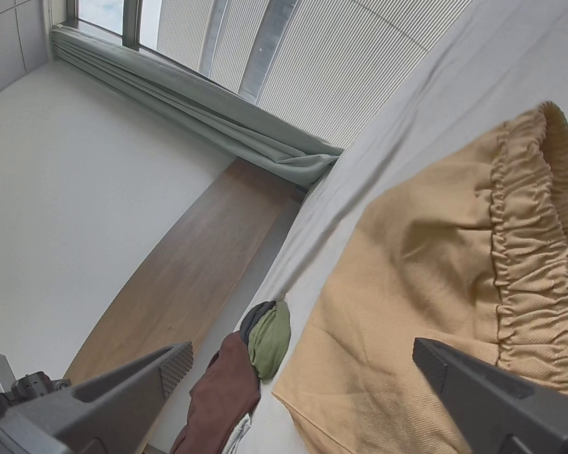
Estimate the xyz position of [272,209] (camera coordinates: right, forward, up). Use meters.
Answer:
(-0.059, 1.260, 0.093)

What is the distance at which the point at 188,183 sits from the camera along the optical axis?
1.202 metres

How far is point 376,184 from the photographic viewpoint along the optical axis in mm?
391

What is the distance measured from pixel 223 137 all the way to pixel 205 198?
35.2cm

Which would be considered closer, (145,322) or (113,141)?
(145,322)

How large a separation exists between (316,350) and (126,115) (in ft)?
5.614

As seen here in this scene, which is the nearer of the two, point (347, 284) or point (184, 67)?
point (347, 284)

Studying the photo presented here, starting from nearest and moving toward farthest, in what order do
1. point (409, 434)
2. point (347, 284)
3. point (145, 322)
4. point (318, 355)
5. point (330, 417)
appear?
point (409, 434) → point (330, 417) → point (318, 355) → point (347, 284) → point (145, 322)

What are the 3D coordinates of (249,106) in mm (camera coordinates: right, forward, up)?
(-174, 1102, 595)

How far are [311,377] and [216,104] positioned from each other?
4.197 ft

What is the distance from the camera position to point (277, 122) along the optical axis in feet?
3.677

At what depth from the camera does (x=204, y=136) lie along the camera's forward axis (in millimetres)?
1309

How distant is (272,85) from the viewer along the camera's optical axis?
42.20 inches

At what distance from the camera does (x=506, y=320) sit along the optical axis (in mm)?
78

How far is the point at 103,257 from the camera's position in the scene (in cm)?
89.4

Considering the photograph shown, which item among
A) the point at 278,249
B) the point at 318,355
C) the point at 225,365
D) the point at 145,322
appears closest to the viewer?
the point at 318,355

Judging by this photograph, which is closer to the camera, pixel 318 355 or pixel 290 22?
pixel 318 355

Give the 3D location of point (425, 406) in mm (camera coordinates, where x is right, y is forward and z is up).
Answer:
(65, 85, -86)

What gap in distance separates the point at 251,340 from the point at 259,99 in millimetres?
1140

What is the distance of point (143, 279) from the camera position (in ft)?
2.933

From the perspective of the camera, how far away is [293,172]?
3.942ft

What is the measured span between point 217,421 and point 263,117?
117.4cm

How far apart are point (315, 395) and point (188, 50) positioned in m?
1.590
